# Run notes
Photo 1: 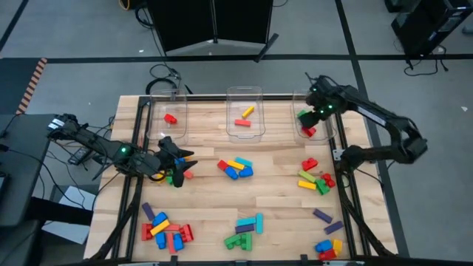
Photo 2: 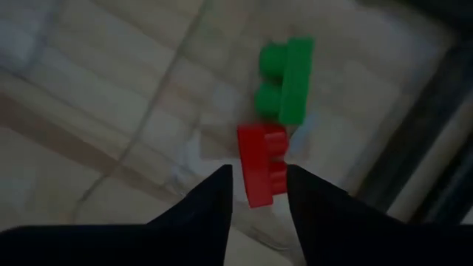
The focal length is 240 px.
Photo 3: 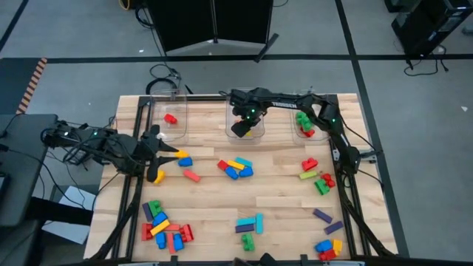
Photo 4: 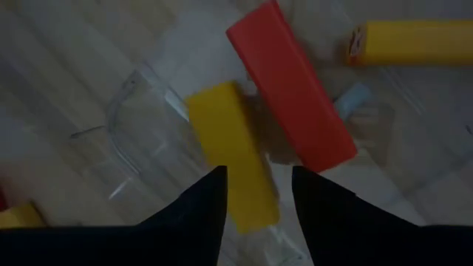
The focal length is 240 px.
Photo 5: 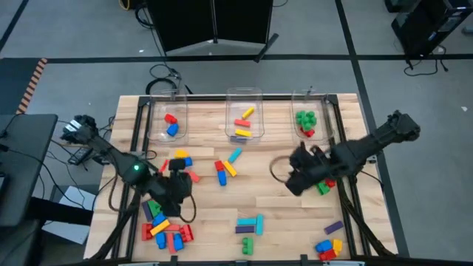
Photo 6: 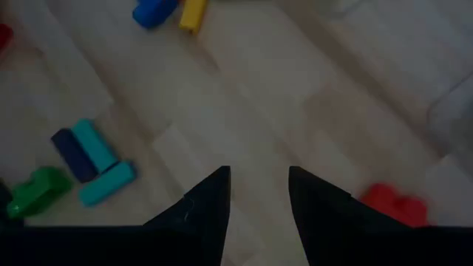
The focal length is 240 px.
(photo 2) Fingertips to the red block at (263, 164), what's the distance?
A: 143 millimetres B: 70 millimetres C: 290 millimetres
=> B
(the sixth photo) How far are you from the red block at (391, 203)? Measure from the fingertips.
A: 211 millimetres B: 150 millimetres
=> A
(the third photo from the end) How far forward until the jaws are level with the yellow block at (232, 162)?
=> 7 millimetres
